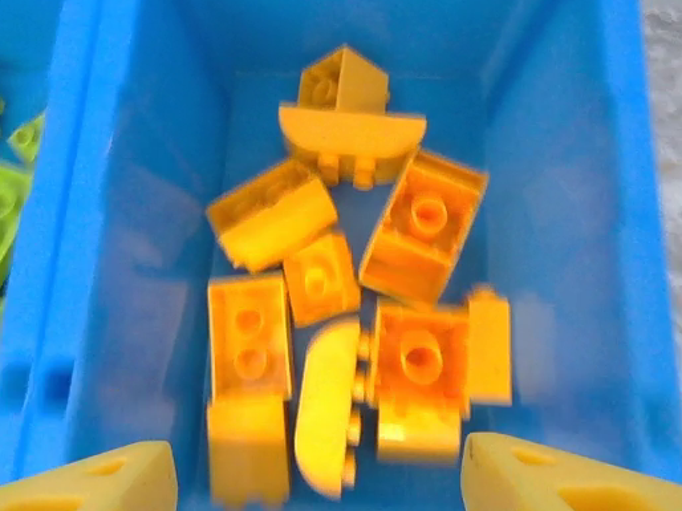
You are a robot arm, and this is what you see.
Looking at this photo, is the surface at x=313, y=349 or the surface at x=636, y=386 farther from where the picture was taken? surface at x=313, y=349
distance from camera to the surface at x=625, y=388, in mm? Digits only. 127
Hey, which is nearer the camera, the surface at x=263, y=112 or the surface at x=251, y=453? surface at x=251, y=453
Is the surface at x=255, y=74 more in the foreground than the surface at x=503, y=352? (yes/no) No
